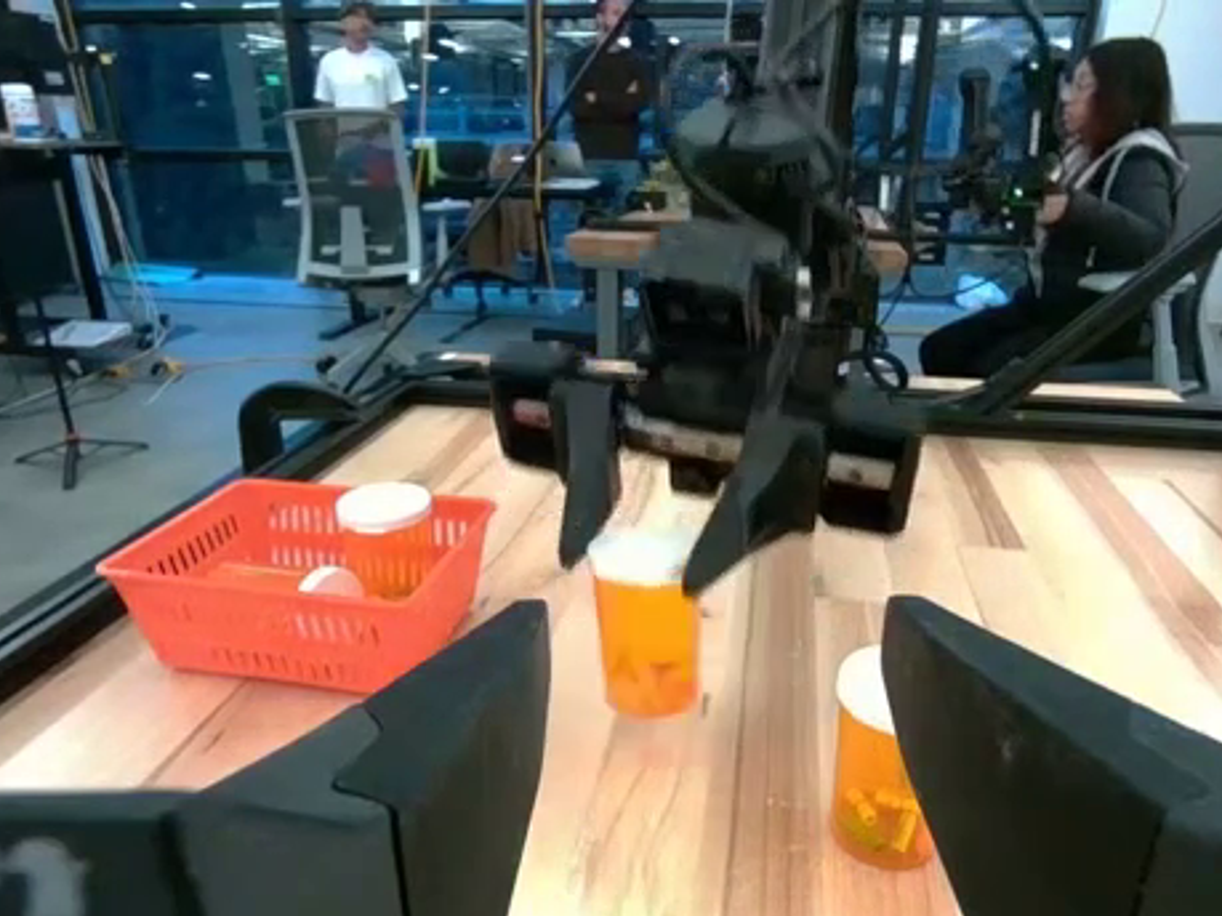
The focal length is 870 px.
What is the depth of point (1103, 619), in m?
0.457
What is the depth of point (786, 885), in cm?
29.5
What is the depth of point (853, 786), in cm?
29.8
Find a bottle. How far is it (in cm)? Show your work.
Location: (645, 632)
Edge pixels: (635, 528), (660, 715)
Size in the image = sqrt((660 - 635)**2 + (715 - 528)**2) = 189 px
Physical size ~ 7.8 cm
Distance from the camera = focal length * physical size / size in the image = 870 * 7.8 / 189 = 35.9 cm
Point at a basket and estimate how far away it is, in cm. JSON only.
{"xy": [214, 592], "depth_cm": 36.7}
